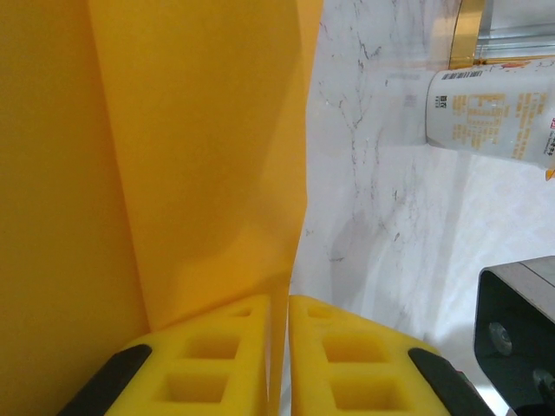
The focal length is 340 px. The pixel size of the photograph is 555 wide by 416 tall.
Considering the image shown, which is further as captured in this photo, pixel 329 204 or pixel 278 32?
pixel 329 204

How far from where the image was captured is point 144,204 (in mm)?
65

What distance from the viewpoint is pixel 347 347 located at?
0.232 feet

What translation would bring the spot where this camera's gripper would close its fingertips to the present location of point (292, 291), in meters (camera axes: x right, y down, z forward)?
(0.005, 0.002, 0.030)

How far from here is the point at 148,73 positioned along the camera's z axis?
0.199 feet

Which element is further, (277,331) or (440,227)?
(440,227)

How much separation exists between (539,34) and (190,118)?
76.8 cm

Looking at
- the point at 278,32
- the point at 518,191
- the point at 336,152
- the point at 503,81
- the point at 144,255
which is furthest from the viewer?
the point at 518,191

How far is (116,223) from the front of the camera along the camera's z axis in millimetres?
61

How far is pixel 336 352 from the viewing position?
71 millimetres

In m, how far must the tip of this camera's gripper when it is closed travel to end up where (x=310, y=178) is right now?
0.049

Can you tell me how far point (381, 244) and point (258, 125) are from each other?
16.4 centimetres

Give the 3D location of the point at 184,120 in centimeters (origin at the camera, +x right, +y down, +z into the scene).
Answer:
(-1.9, -1.8, 6.9)

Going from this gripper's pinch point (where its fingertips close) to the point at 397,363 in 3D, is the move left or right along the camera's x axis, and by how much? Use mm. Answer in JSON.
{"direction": "right", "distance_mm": 20}

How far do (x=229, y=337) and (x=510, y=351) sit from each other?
8.5 cm

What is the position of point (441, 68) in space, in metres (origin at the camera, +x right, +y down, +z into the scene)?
(0.148, -0.123, 0.301)

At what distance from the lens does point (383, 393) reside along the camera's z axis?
0.194 feet

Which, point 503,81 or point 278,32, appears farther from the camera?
point 503,81

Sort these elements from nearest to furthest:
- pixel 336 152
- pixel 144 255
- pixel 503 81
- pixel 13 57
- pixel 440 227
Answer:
1. pixel 13 57
2. pixel 144 255
3. pixel 336 152
4. pixel 503 81
5. pixel 440 227

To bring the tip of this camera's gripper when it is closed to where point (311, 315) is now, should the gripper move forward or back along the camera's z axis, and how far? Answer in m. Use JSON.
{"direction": "back", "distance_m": 0.017}

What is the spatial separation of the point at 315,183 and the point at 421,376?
7.9 centimetres

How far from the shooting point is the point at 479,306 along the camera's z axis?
11.0cm

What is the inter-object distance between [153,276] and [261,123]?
4.7 centimetres

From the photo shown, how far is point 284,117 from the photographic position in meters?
0.097

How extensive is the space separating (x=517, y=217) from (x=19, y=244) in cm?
72.5

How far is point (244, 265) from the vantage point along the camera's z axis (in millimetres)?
92

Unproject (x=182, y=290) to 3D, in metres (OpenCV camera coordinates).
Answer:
(-0.021, 0.019, 0.076)
